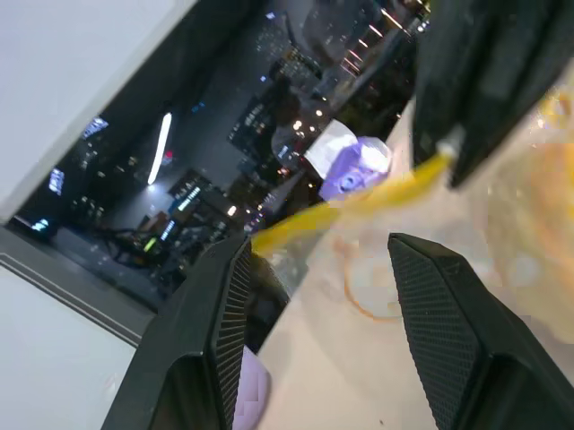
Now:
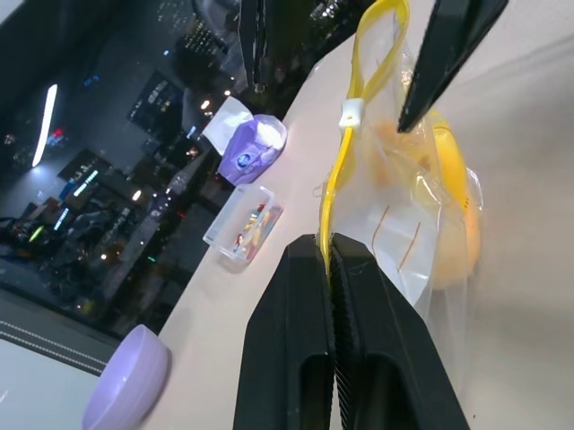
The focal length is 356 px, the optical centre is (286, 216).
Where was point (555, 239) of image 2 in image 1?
out of view
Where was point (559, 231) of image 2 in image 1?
out of view
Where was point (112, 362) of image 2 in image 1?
hidden
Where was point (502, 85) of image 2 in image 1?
out of view
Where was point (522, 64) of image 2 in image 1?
out of view
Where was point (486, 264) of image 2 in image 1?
out of view
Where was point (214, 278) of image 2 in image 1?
[315, 302]
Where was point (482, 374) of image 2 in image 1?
out of view
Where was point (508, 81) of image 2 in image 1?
out of view
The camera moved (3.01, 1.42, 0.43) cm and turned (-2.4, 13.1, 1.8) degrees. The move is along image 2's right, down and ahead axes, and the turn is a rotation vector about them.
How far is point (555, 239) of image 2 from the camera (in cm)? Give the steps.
In image 1: out of view, so can't triangulate
Depth by eye ≈ 16.6 cm
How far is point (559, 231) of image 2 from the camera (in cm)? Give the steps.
In image 1: out of view, so can't triangulate
Depth by eye ≈ 16.6 cm
